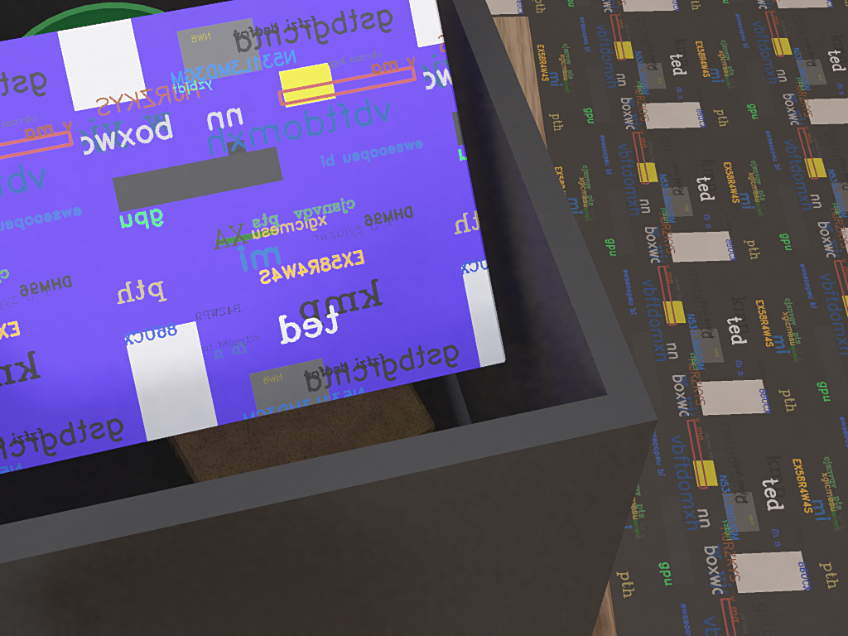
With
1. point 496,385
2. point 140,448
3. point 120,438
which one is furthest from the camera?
point 140,448

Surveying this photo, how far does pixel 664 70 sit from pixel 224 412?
5.739 ft

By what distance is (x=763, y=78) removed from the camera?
2191 millimetres

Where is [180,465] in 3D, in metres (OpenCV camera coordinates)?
(-0.115, 0.070, 0.696)

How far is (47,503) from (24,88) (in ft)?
0.818

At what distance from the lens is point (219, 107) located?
54.0 cm

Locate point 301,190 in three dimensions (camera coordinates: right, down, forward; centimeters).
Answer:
(-4.5, -4.7, 54.7)

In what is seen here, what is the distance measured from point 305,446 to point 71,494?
119 mm

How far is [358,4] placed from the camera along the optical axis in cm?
54.6

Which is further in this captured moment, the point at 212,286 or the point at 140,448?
the point at 140,448

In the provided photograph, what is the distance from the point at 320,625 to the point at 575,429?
13.6 cm

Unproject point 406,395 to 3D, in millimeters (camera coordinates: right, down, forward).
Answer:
(-8, 37, 697)

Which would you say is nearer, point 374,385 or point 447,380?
point 374,385

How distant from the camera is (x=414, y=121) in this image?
1.813 feet

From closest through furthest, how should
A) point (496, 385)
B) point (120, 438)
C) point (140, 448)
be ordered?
point (120, 438) < point (496, 385) < point (140, 448)

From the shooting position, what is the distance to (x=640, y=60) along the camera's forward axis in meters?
2.205

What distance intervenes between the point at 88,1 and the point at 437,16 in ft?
0.904

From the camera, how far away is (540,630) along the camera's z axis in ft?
2.016

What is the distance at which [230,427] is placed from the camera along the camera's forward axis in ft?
2.227

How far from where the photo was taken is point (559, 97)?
215.7 cm

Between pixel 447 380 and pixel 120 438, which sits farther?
pixel 447 380

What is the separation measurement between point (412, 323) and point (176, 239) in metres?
0.093

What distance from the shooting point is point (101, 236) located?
53.6 centimetres
